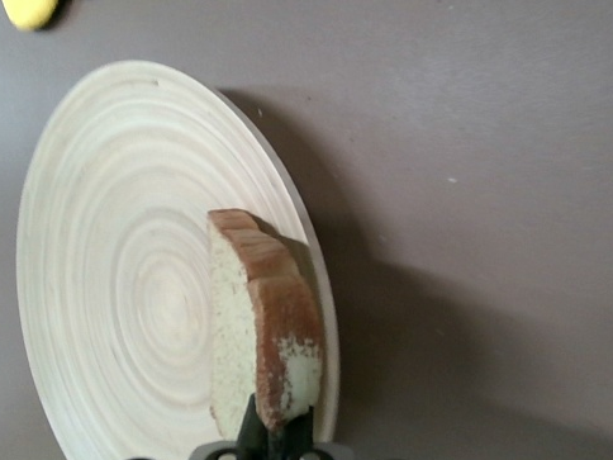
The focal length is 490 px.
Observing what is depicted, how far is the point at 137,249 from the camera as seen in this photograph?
0.33 meters

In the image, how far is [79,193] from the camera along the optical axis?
35.0cm

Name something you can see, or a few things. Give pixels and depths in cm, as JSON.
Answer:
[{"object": "plate", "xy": [148, 307], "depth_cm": 33.3}]

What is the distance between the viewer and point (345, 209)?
251 mm

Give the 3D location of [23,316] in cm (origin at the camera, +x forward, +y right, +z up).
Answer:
(38.3, -22.1, -6.7)

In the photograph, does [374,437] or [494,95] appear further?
[374,437]

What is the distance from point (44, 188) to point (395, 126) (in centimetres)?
26.7

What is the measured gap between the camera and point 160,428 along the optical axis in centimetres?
32.7

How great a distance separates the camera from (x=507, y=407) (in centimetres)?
20.7

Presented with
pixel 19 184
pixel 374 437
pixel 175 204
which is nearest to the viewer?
pixel 374 437

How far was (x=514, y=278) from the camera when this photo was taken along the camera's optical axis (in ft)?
0.67

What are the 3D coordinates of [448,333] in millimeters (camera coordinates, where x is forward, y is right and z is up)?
(221, 65, -47)

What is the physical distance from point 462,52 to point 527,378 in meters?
0.14

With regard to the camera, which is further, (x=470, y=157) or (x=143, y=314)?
(x=143, y=314)

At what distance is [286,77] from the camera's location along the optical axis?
0.27m

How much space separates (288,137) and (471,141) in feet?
0.33

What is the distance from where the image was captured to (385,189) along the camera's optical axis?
0.24 metres

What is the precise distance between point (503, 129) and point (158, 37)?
0.24 metres
